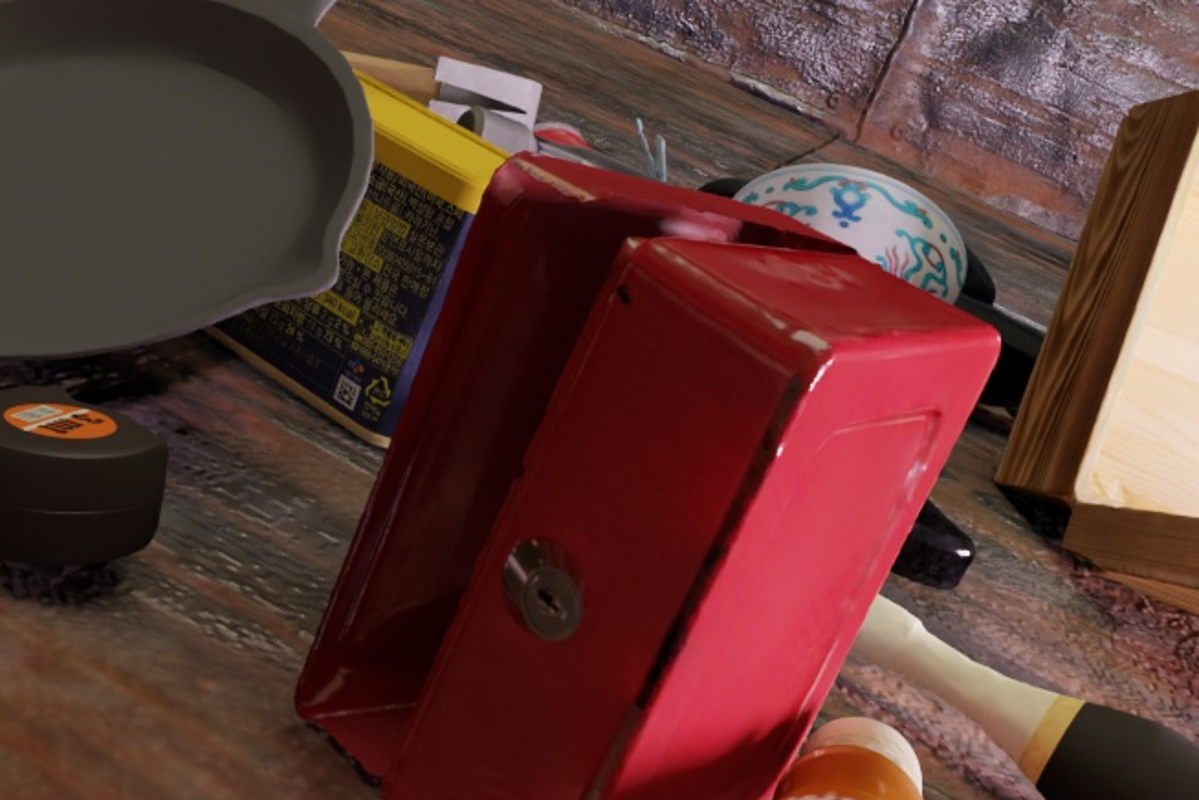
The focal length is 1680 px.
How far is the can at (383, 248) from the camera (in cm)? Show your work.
Opposite edges: (455, 124), (294, 394)
Physical size ≈ 12.0 cm
Size in pixels = √((455 − 294)² + (394 − 124)²) = 314 px
Distance from the camera = focal length × physical size / size in pixels = 1680 × 12.0 / 314 = 64.2 cm
